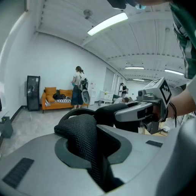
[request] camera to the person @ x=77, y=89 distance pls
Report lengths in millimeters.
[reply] 1914mm
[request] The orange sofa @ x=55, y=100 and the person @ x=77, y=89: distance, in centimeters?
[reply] 86.3cm
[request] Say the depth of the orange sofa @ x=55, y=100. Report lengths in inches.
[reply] 63.6in
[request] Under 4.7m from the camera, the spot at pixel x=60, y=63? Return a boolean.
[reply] true
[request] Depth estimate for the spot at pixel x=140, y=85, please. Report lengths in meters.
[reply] 6.191m
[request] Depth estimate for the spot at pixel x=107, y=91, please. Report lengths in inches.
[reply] 169.6in
